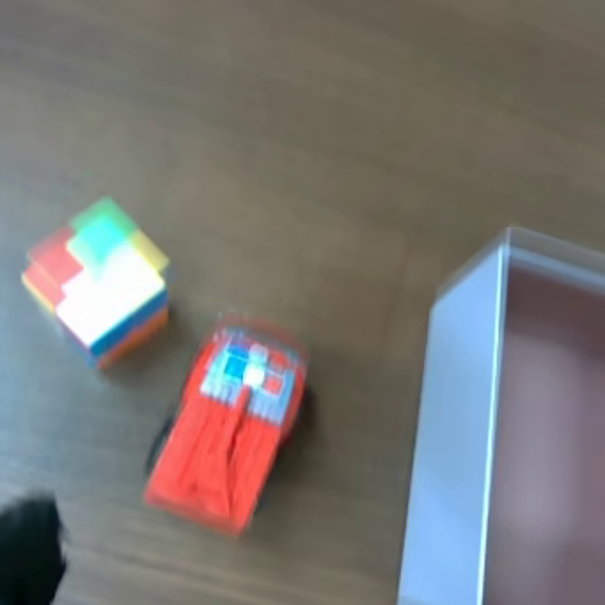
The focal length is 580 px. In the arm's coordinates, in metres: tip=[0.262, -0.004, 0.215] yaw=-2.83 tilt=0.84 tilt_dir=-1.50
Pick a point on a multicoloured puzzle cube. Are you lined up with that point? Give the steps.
Multicoloured puzzle cube: at (96, 275)
Going straight down, the gripper lands at: (237, 527)
Gap right in the image ≈ -0.075 m
Gap up in the image ≈ 0.116 m
Image right, in the arm's axes = (cos(yaw), sin(yaw)) = (cos(-2.83), sin(-2.83)) = (-0.952, -0.307)
Image up, in the arm's axes = (-sin(yaw), cos(yaw)) = (0.307, -0.952)
Move = gap right × image right + gap up × image up = -0.075 × (-0.952, -0.307) + 0.116 × (0.307, -0.952) = (0.107, -0.087) m
New position = tip + move = (0.262, -0.004) + (0.107, -0.087) = (0.369, -0.091) m
Length of the move = √(0.107² + (-0.087)²) = 0.138 m
Lined up (within 0.02 m)? 0.138 ≥ 0.02, so no
